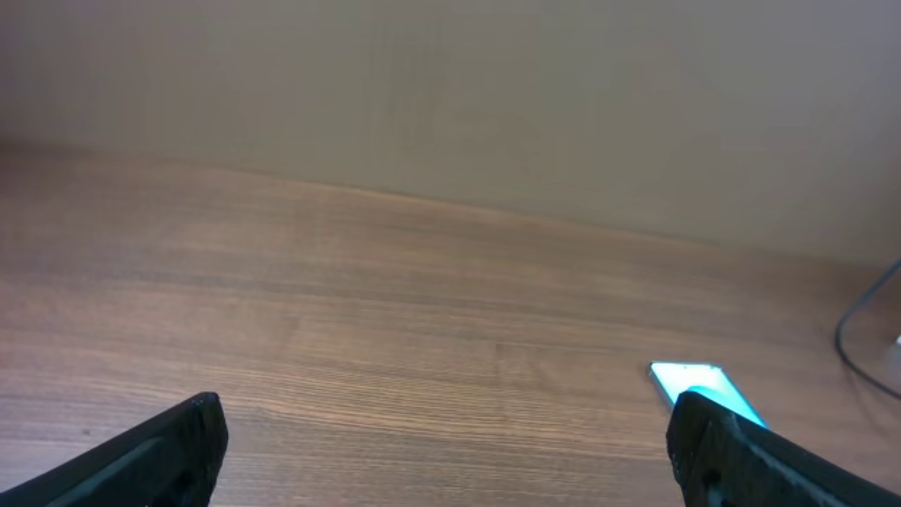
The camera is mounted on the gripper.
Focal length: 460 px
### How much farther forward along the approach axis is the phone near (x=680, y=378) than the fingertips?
The phone near (x=680, y=378) lies ahead of the gripper tips, along the gripper axis, by 22.5 cm.

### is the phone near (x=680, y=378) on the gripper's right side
Yes

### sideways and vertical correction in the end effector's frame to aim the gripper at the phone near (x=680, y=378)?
The in-plane displacement from the gripper axis to the phone near (x=680, y=378) amounts to 19.2 cm to the right and 18.7 cm down.

